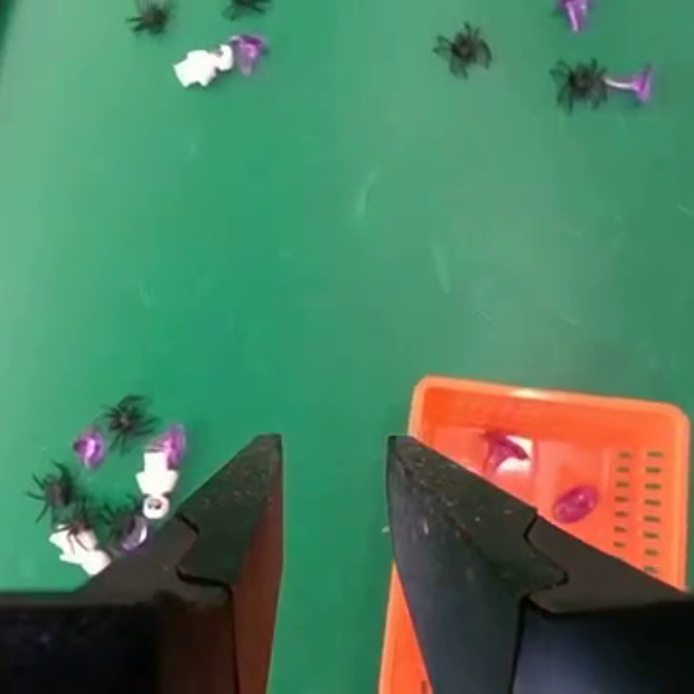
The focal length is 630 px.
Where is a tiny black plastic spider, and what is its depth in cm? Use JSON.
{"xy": [463, 49], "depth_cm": 36.6}
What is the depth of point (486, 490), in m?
0.083
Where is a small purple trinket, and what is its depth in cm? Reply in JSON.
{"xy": [575, 502], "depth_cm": 30.8}
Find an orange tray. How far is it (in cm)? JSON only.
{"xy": [602, 442], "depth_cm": 30.4}
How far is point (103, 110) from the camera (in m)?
0.399
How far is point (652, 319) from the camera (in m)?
0.322
